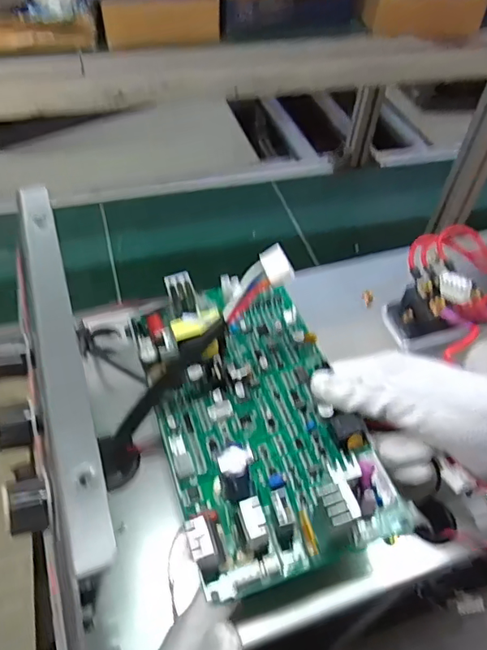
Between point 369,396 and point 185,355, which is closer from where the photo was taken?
point 369,396

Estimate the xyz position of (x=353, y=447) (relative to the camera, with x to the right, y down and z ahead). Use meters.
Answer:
(0.065, 0.072, 0.306)

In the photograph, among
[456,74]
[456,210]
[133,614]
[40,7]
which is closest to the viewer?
[133,614]

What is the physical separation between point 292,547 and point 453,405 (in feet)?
0.380

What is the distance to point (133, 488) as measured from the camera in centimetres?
34.3

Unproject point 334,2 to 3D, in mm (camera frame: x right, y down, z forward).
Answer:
(113, -398, 640)

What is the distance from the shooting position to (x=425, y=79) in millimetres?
1330

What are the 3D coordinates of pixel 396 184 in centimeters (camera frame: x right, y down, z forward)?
(34.5, -31.6, 116.9)

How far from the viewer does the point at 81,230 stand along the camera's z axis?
3.358 ft

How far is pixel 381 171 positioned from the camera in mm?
1176

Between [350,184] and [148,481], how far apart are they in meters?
1.019

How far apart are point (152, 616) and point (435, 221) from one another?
77.0 centimetres

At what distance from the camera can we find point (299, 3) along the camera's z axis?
0.628 meters

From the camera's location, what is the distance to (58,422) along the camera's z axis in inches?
8.02

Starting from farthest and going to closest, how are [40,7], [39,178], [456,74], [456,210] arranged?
[456,74]
[39,178]
[456,210]
[40,7]

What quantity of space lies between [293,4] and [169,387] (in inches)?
20.74

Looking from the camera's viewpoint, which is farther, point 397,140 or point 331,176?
point 397,140

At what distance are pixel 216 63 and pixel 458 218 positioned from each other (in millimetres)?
471

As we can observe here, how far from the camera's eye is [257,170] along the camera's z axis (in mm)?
1198

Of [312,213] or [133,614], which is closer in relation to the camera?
[133,614]

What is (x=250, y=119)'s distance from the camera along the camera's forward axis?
172.6 centimetres

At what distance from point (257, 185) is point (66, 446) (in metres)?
1.014

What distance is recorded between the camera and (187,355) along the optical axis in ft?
1.118
